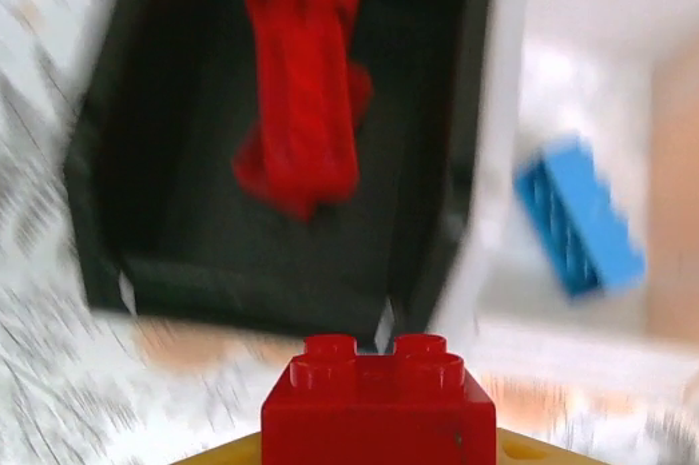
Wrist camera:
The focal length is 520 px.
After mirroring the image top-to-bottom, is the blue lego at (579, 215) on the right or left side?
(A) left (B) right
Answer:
B
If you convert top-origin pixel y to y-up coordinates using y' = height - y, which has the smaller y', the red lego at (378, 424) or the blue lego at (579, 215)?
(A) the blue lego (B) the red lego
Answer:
B
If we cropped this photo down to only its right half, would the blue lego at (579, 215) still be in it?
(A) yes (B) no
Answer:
A
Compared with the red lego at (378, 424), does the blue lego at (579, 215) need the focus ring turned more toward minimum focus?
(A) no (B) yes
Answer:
A
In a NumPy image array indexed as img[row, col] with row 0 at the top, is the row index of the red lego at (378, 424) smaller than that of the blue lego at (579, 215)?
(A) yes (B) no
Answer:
B
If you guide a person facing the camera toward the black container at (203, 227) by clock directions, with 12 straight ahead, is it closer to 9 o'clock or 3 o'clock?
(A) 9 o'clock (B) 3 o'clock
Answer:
B
